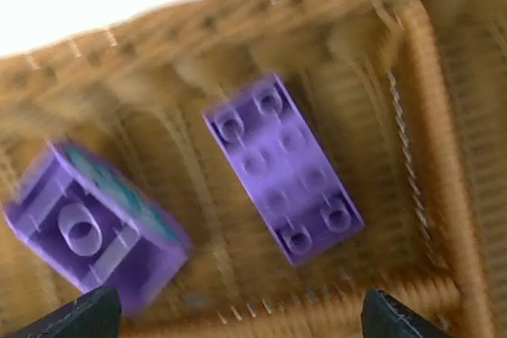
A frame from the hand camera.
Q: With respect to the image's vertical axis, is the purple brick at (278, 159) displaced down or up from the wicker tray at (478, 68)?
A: Down
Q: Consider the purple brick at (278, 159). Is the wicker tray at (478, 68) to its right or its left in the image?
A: Right
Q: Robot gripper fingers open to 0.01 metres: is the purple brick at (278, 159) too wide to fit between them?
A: Yes
